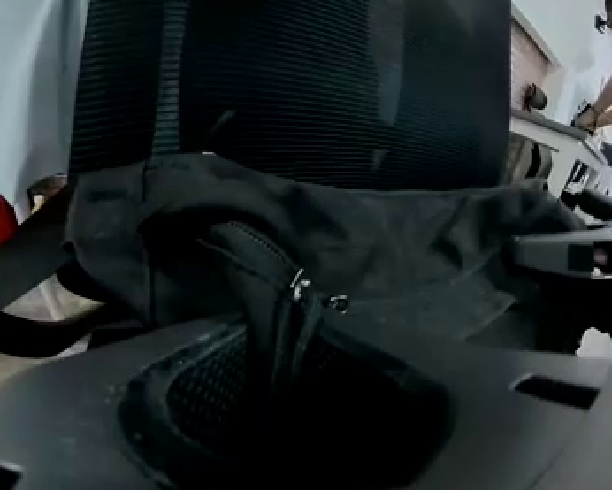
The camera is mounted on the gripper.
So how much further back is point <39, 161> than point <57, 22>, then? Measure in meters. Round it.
About 0.07 meters.
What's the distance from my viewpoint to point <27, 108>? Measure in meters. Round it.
About 0.16 meters.
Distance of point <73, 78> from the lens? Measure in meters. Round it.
About 0.18 meters.
